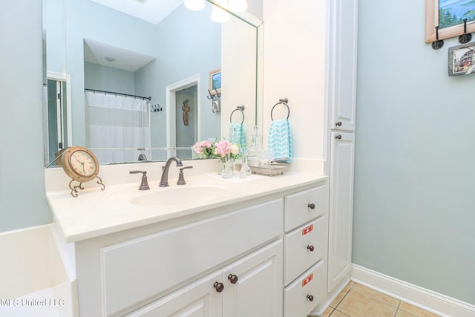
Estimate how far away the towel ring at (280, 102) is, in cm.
158.3
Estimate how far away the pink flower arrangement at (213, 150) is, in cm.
138.3
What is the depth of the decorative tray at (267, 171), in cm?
142.3
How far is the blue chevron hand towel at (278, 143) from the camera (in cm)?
154.3
